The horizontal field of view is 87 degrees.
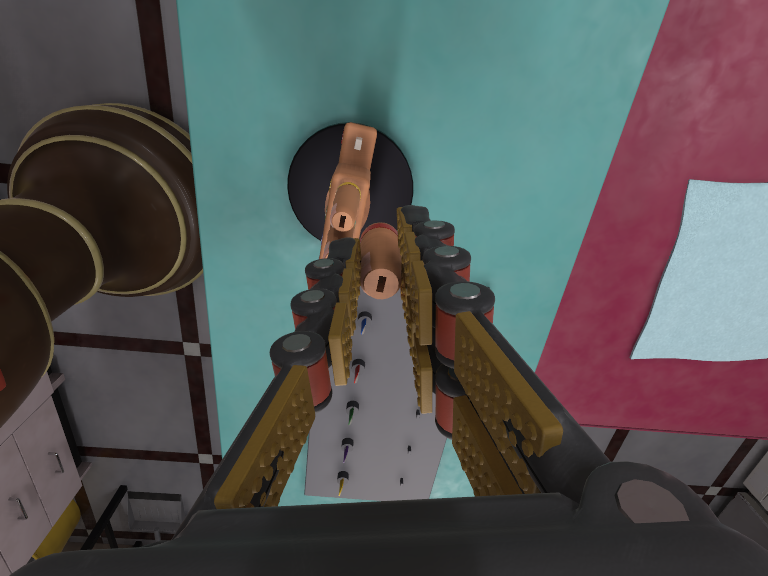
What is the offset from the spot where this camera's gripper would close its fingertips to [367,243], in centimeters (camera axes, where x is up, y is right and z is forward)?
(1.5, -0.6, 2.4)

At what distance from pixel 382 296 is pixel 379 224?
5.0 centimetres

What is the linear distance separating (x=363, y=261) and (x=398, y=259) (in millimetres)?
16

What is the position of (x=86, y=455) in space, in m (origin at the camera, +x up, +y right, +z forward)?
(-0.728, -1.293, 1.770)

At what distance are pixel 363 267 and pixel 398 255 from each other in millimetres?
22

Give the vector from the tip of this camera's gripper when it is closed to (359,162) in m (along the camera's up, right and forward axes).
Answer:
(0.099, -0.019, 0.171)

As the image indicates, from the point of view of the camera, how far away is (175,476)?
184.3 cm

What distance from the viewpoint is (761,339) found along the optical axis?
26.63 inches

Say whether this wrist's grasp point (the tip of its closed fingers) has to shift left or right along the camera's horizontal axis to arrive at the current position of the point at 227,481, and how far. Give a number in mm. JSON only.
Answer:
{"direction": "left", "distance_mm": 27}

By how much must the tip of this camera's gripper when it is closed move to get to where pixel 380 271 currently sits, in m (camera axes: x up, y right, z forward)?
(0.001, 0.000, 0.001)

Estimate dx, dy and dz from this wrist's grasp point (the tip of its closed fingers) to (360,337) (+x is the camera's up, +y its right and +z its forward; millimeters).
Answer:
(-71, -29, 364)

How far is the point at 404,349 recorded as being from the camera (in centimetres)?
54.3

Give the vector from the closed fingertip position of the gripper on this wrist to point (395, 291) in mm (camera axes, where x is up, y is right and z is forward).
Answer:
(-8, 6, 6)

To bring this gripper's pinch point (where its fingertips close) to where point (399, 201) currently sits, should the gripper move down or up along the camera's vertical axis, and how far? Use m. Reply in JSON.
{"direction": "up", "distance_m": 0.088}

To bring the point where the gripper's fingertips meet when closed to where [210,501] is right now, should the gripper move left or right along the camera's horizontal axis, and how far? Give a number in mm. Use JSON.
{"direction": "left", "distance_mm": 29}

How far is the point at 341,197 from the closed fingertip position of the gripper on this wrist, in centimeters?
11.6

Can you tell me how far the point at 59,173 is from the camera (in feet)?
3.07

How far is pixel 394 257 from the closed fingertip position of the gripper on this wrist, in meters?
0.01

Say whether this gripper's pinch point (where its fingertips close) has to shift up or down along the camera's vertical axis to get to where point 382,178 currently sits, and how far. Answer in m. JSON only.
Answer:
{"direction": "up", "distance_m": 0.109}

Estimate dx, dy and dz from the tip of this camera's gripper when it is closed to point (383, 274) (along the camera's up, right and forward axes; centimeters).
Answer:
(0.0, 0.1, 0.2)
